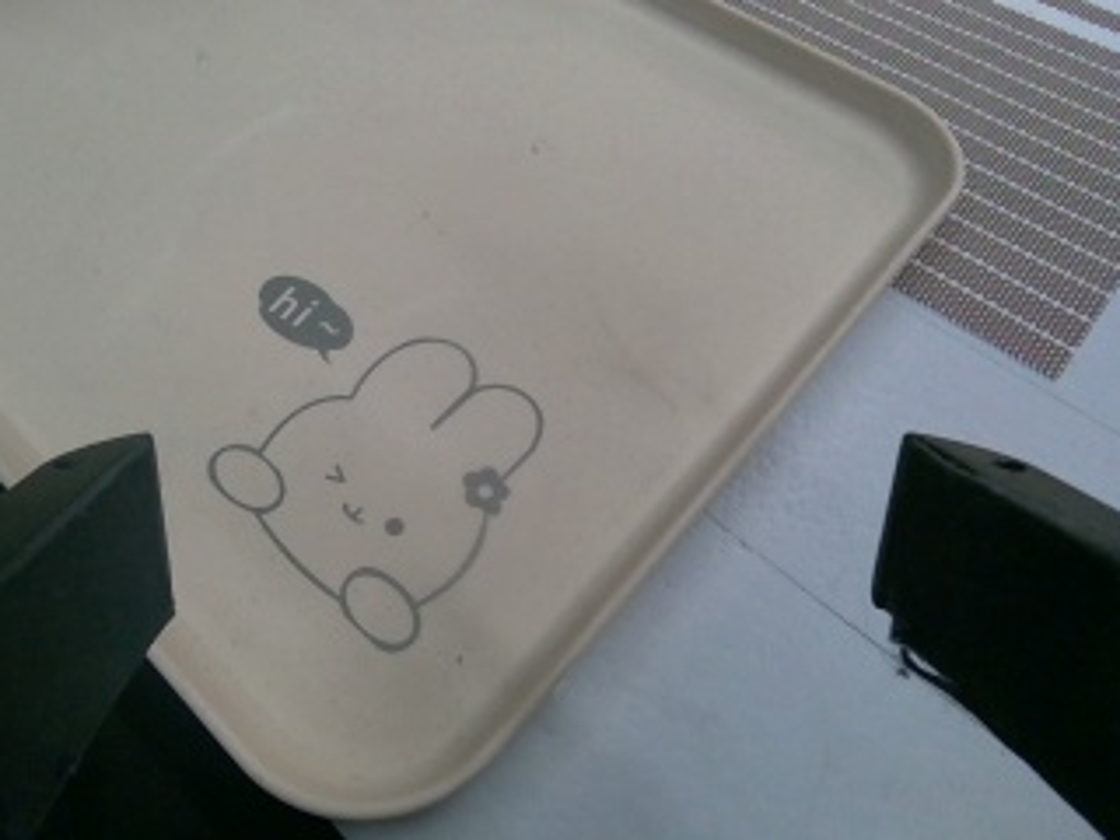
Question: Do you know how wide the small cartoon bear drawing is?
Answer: 0.066 m

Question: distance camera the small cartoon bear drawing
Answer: 0.187 m

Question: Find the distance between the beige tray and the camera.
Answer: 0.223 m

